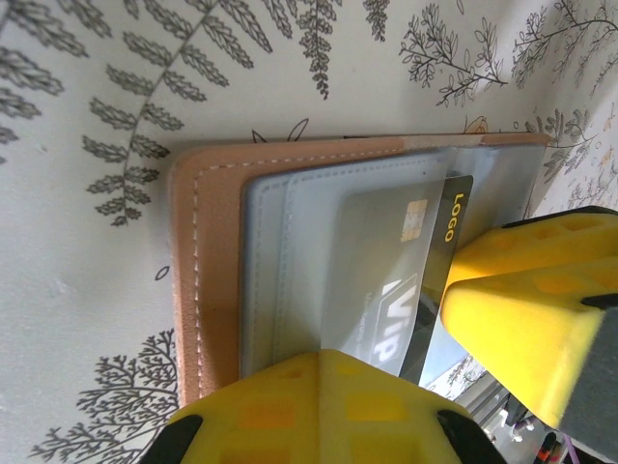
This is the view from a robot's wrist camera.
Need depth of pixel (342, 407) from the camera. Round it. Spell it out. Seven centimetres.
Relative to pixel (417, 71), how far back does pixel (558, 187) sit? Round it. Spell it out. Eleven centimetres.
Who is nearer to the camera, pixel (490, 103) or pixel (485, 405)? Pixel (490, 103).
